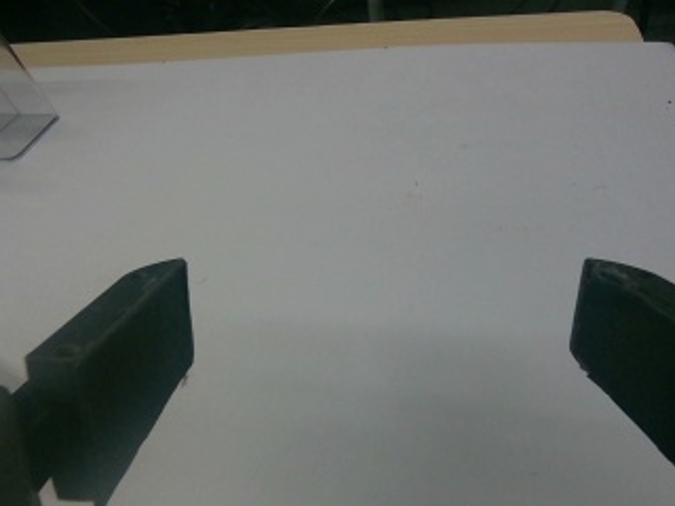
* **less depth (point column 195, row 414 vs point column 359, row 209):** Point column 195, row 414.
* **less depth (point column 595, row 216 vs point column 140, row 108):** Point column 595, row 216.
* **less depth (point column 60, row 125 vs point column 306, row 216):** Point column 306, row 216.
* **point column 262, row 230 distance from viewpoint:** 10 inches.
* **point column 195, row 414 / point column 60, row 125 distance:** 12 inches.
